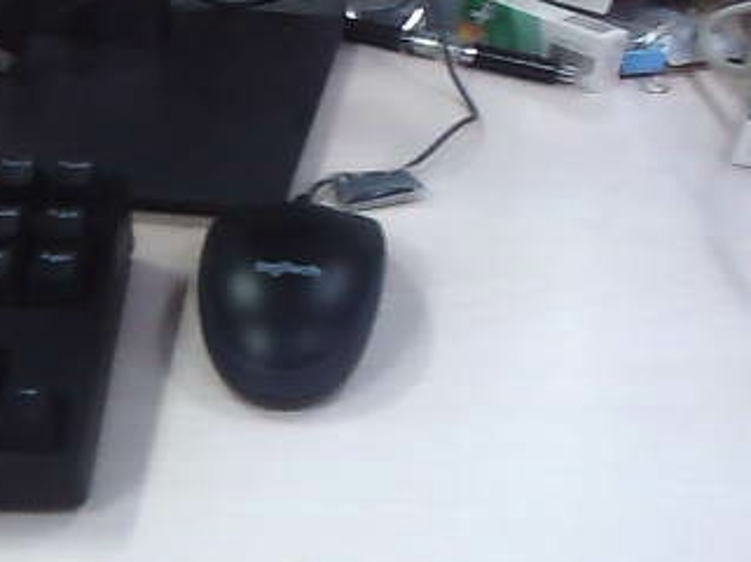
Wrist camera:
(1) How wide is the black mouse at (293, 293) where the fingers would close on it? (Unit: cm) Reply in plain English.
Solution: About 5.8 centimeters, judging by the image.
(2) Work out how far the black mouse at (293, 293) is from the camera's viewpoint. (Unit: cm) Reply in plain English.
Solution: Maybe 32.7 centimeters.
